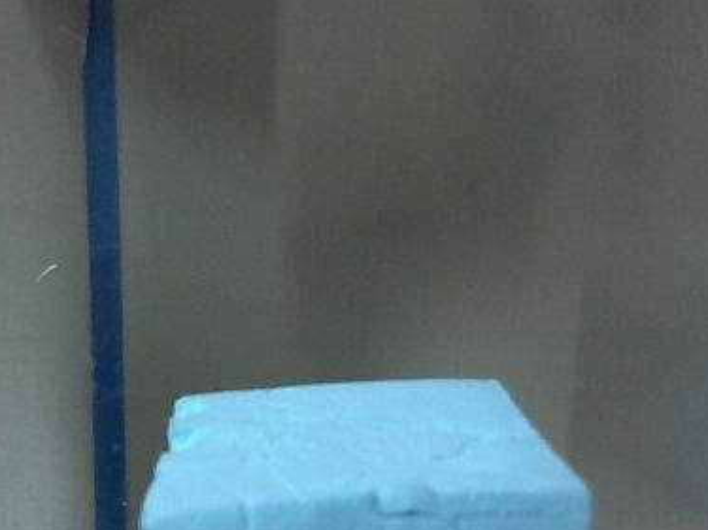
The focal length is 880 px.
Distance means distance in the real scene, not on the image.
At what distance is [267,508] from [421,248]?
170 millimetres

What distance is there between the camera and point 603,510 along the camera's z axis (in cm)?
29.5

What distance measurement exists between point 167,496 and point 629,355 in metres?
0.208

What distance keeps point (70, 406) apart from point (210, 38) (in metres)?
0.121

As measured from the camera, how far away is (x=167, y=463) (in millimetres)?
123

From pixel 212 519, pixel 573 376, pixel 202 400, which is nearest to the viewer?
pixel 212 519

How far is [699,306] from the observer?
289 millimetres

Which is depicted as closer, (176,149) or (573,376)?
(176,149)

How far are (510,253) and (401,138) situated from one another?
0.164ft

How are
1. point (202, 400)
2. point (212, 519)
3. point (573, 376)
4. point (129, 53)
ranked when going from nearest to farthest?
point (212, 519), point (202, 400), point (129, 53), point (573, 376)

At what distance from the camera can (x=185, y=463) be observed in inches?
4.82

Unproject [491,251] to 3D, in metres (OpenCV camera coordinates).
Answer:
(0.043, -0.004, 0.278)

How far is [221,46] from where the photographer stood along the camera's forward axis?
0.850 feet

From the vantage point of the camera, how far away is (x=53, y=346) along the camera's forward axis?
0.265 m

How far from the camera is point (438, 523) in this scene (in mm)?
115

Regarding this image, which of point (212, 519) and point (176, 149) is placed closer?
point (212, 519)

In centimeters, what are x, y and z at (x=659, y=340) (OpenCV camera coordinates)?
(9.8, 2.4, 28.9)

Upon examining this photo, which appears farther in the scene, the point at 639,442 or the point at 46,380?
the point at 639,442

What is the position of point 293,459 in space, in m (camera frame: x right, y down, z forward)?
(-0.009, 0.027, 0.123)

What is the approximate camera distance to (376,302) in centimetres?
27.6

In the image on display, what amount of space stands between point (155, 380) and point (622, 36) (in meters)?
0.178

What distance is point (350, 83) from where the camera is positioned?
265 millimetres

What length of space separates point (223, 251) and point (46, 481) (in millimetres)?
93
